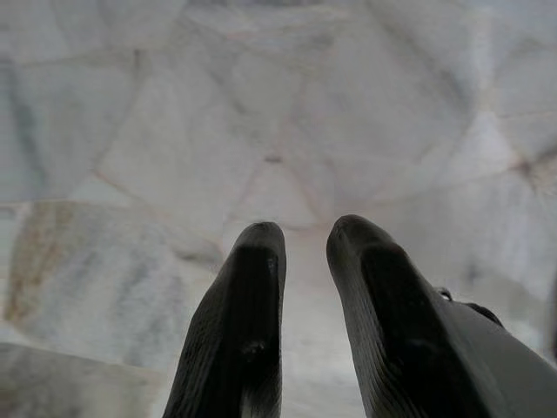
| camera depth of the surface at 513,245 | 609 mm. |
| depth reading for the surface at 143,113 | 791 mm. |
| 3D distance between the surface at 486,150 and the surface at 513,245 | 173 mm. |
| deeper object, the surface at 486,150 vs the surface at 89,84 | The surface at 89,84. |
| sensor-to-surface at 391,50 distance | 666 mm. |
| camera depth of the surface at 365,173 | 656 mm. |
